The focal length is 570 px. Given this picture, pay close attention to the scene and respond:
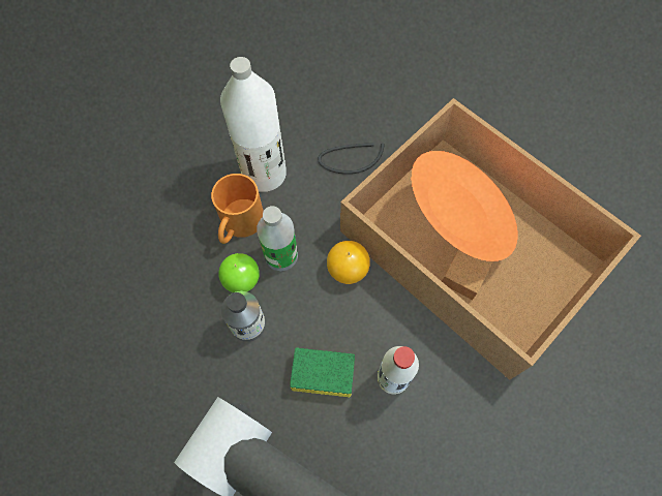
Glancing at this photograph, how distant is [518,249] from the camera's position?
105.8cm

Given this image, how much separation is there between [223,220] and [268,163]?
132 millimetres

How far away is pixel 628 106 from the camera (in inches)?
46.68

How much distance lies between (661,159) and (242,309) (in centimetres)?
87.9

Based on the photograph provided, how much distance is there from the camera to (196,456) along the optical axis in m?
0.591

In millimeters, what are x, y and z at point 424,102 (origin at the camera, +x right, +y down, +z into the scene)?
(196, -305, 1193)

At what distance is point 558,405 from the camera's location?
0.951 m

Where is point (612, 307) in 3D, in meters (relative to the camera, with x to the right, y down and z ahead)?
(0.504, 0.106, 1.017)

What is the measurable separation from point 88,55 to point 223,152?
403mm

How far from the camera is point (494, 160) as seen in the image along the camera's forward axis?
3.527 ft

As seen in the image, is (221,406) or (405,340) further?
(405,340)

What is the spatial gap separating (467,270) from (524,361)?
19.8 cm

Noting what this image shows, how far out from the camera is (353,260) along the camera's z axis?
3.213 ft

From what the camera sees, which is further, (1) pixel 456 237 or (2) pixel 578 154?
(2) pixel 578 154

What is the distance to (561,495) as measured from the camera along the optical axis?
89.7 centimetres

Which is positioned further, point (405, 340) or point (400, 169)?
point (400, 169)

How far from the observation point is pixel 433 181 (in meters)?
1.012
